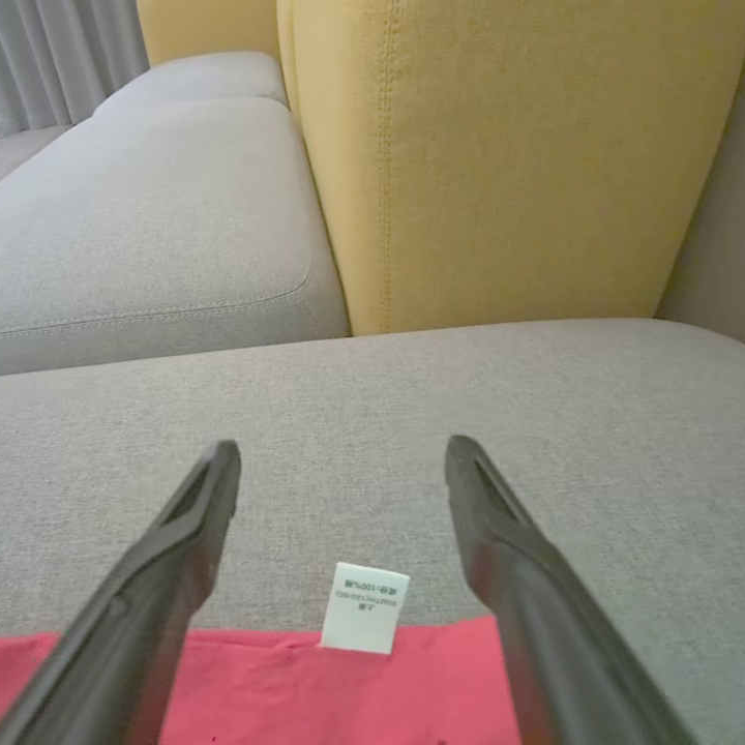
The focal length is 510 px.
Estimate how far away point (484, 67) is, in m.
0.35
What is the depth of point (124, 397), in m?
0.33
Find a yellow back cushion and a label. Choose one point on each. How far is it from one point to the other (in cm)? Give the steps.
Yellow back cushion: at (500, 154), depth ~ 38.3 cm
Label: at (364, 607), depth ~ 17.7 cm
Gap across the image ~ 28.8 cm
Depth gap = 38.3 - 17.7 = 20.6 cm
Distance = sqrt(gap across the image**2 + depth gap**2) = sqrt(28.8**2 + 20.6**2) = 35.4 cm
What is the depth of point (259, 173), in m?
0.76
